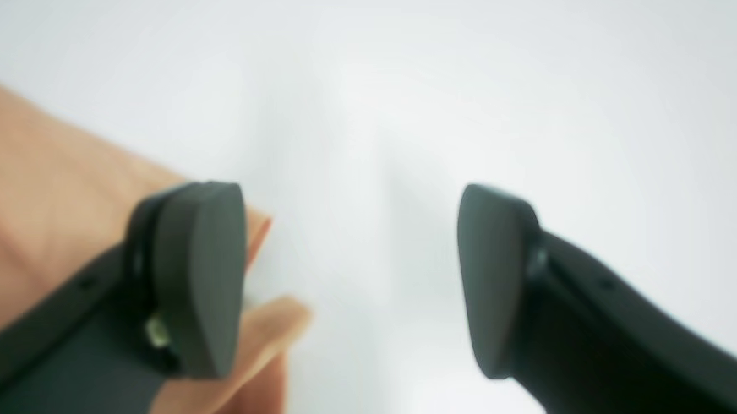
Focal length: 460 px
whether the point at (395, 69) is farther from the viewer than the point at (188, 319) Yes.
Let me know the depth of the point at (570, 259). 79 mm.
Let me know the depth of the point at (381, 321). 217 mm.
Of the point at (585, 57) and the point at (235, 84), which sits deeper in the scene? The point at (585, 57).
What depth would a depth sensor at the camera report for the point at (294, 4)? 276 mm.
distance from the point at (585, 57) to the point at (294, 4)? 175 mm.
